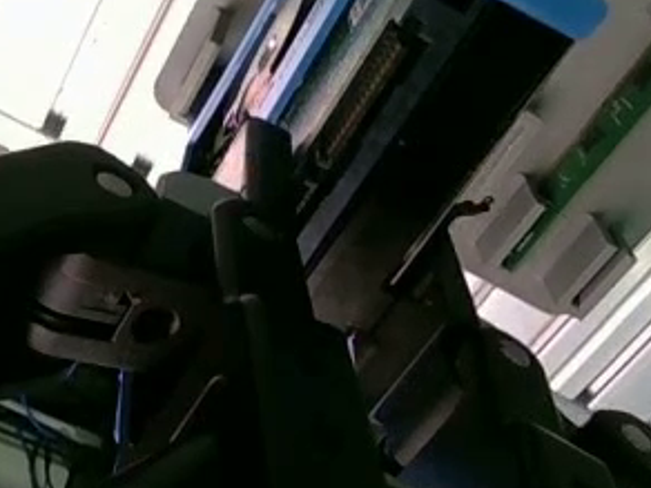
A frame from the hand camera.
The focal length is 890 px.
Prompt: From the spot at 117,112, how far is the disk @ 404,32 in meters?
Response: That's roughly 0.24 meters.

Prompt: From the spot at 447,417, how far is the spot at 556,161 in meters?
Response: That's roughly 0.26 meters.

Prompt: From the spot at 426,482, how far is the spot at 484,215 in meters?
Response: That's roughly 0.26 meters.

Prompt: From the spot at 146,116, how far is the spot at 150,212 in meters?
Response: That's roughly 0.26 meters.

